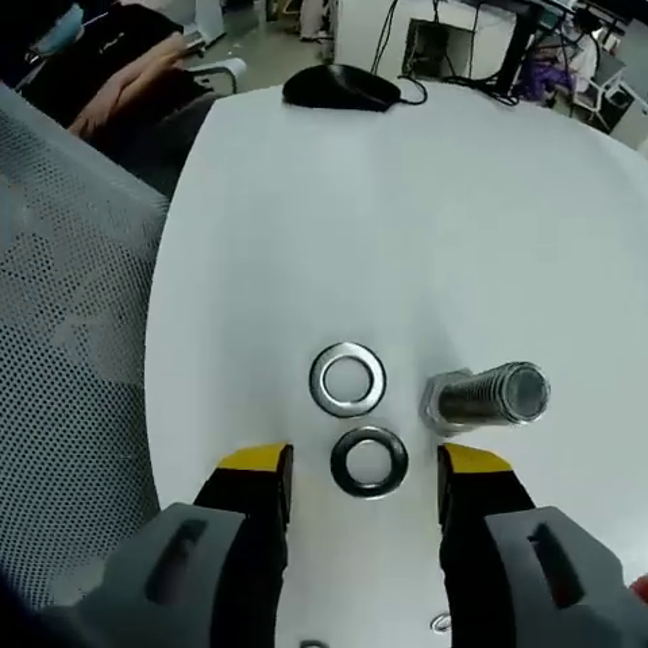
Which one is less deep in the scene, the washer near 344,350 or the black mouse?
Should be the washer.
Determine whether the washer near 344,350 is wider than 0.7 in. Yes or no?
Yes.
